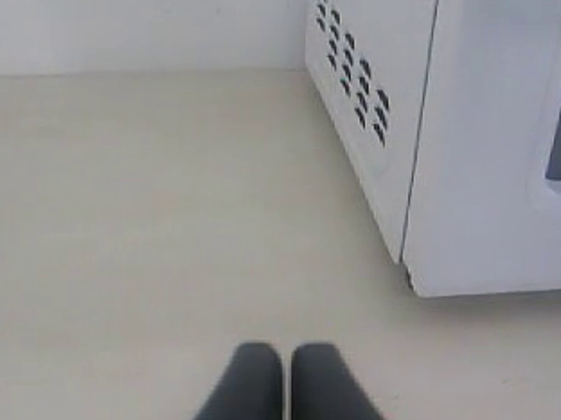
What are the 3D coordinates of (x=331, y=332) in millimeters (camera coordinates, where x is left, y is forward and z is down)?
(-25, 425, 59)

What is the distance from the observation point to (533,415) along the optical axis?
0.382 meters

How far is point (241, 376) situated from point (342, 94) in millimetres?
447

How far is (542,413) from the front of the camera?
384 millimetres

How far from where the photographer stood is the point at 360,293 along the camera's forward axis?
17.79 inches

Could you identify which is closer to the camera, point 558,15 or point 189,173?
point 558,15

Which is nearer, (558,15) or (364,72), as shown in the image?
(558,15)

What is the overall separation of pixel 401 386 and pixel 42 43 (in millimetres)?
373

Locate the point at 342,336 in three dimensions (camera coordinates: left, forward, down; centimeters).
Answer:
(-3.0, 42.3, 6.1)

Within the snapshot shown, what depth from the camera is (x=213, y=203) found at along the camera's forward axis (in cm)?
51.9

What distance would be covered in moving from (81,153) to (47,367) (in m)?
0.199

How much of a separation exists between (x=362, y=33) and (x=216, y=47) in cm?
18.6

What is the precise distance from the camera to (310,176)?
21.69 inches

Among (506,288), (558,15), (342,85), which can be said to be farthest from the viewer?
(342,85)

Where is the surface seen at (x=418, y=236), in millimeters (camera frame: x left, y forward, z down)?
(-64, 411, 12)

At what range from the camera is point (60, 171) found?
0.546 meters

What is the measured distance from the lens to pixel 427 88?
1.260 feet

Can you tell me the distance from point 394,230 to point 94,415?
0.171 m

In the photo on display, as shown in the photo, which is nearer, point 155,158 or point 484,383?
point 484,383

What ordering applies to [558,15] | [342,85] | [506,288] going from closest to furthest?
[558,15] → [506,288] → [342,85]

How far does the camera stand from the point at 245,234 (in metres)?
0.494

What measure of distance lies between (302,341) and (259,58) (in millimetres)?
299

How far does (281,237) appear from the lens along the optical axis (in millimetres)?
493
